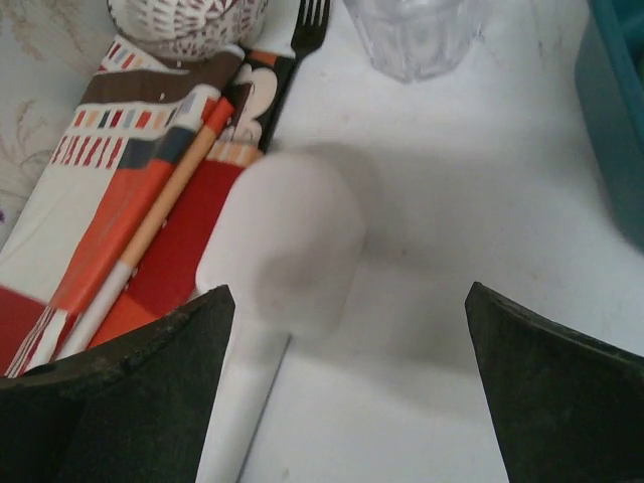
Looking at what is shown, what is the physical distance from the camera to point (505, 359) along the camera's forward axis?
10.8cm

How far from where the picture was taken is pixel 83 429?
0.207ft

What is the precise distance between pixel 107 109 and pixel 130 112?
0.095 ft

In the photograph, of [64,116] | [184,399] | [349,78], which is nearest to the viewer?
[184,399]

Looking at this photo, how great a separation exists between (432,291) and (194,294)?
122 mm

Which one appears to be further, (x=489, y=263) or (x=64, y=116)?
(x=64, y=116)

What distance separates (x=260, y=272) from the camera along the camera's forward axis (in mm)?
175

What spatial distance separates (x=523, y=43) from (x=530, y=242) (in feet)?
0.376

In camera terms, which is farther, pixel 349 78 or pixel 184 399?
pixel 349 78

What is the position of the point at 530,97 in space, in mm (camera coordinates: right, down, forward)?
(109, -77, 205)

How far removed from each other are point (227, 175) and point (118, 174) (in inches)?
3.45

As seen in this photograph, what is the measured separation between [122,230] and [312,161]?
0.117 m

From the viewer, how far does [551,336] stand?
0.087 m

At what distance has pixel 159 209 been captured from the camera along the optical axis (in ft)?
0.740

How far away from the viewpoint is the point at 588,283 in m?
0.172

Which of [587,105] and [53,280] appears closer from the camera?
[587,105]

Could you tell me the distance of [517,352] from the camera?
10.2cm

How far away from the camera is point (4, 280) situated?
269 mm

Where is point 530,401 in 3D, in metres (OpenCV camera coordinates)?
(0.051, 0.039, 0.095)

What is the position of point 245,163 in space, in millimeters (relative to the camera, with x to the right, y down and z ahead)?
(-43, -44, 216)

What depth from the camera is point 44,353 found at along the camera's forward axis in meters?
0.203

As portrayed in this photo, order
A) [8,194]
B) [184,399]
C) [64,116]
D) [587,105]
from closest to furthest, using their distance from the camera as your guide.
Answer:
[184,399] < [587,105] < [8,194] < [64,116]

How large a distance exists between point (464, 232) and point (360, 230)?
0.051 meters
